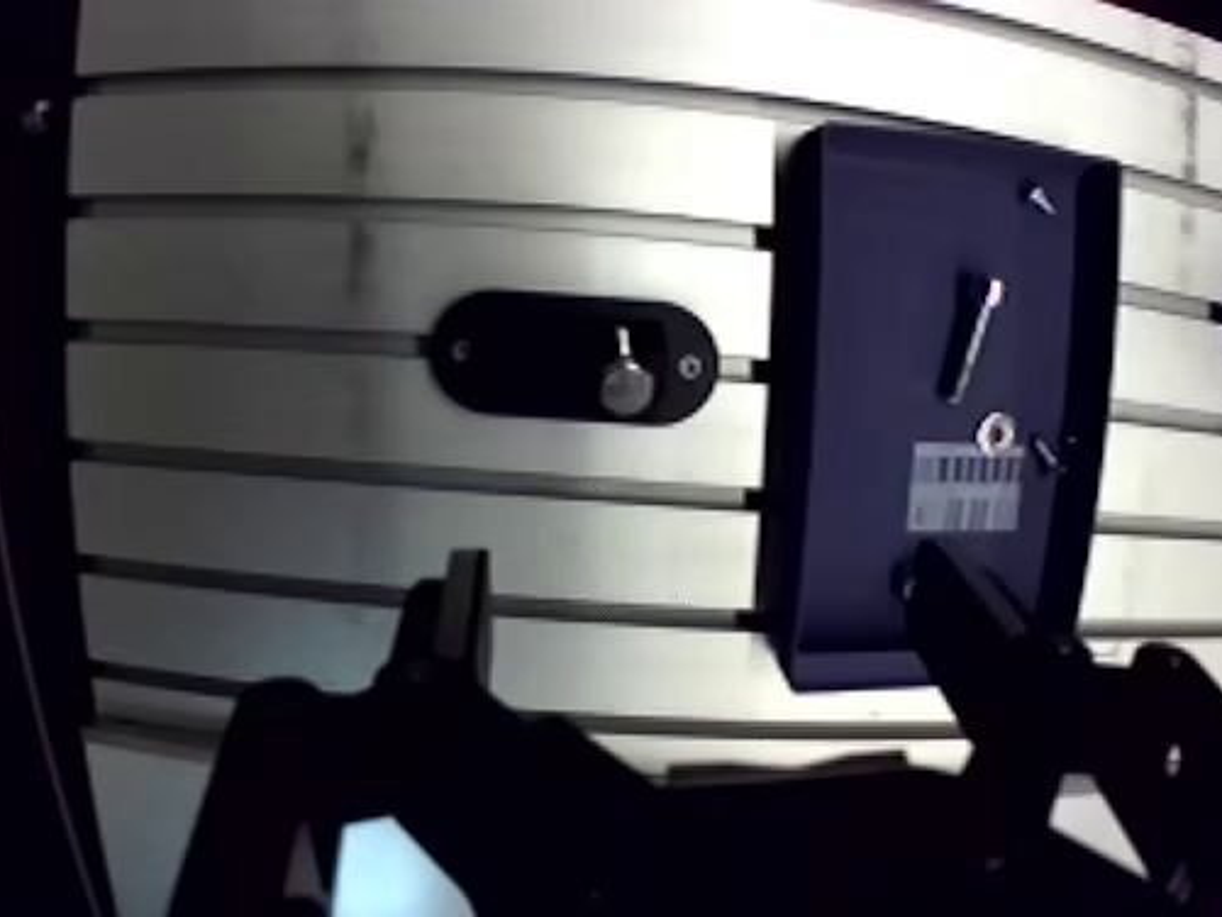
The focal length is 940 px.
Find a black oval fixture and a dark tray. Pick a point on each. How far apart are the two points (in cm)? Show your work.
Black oval fixture: at (574, 357), depth ≈ 33.2 cm
Dark tray: at (857, 367), depth ≈ 33.5 cm
Difference across the image ≈ 10.6 cm
Depth difference = 33.5 - 33.2 = 0.3 cm
Total distance = √(difference across the image² + depth difference²) = √(10.6² + 0.3²) = 10.6 cm
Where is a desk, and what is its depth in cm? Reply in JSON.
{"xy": [293, 271], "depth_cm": 33.6}
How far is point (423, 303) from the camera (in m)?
0.34
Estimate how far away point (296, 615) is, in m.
0.37
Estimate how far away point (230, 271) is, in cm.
33.6
